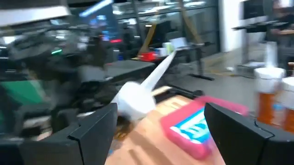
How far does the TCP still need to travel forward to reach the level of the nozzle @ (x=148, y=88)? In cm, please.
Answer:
8.8 cm.
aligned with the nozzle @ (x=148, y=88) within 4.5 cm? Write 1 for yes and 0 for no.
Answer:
1
